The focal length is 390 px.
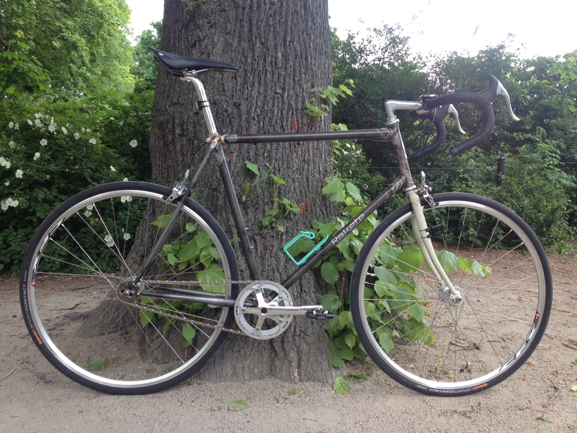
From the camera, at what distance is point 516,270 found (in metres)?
4.54

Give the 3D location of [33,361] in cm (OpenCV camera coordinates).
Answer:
(-156, 88, 239)

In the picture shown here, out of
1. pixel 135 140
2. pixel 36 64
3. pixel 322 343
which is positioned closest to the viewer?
pixel 322 343

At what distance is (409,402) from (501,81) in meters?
6.95

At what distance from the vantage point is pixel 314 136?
2.02 meters

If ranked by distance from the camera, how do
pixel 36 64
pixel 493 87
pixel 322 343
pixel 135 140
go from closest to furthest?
pixel 493 87, pixel 322 343, pixel 135 140, pixel 36 64

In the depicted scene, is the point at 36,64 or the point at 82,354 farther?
the point at 36,64

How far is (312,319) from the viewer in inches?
90.0

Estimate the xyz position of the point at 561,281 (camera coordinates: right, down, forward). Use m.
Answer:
(2.89, 0.69, 4.16)

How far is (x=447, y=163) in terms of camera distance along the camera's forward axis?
6434 millimetres

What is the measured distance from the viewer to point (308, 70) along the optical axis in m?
2.37

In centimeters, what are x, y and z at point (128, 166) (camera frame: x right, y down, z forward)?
(-193, -60, 473)

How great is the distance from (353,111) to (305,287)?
18.8 feet

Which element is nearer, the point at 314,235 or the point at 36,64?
the point at 314,235

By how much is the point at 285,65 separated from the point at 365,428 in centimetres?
197

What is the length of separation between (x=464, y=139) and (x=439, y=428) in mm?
5710

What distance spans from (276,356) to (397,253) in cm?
90

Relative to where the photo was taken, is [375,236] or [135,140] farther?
[135,140]

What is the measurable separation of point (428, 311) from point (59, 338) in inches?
98.5

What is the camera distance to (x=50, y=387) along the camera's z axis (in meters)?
2.12

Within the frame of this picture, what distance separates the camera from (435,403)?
2012 millimetres

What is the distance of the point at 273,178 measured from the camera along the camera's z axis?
89.0 inches

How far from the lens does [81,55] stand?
43.0 feet
